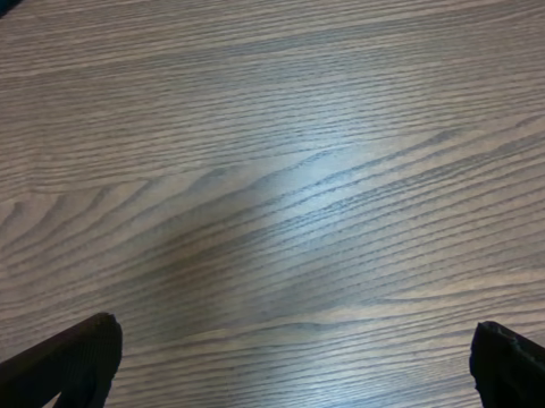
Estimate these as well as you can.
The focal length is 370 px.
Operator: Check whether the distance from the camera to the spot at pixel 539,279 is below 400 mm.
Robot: Yes
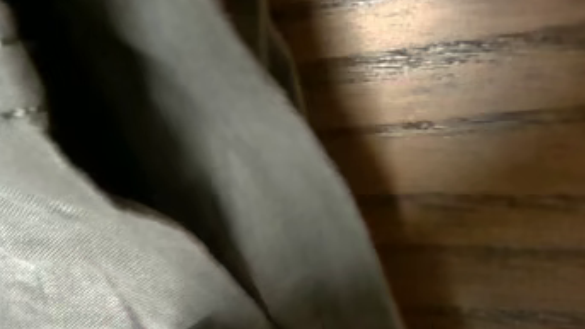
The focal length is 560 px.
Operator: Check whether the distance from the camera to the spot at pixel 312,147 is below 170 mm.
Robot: Yes
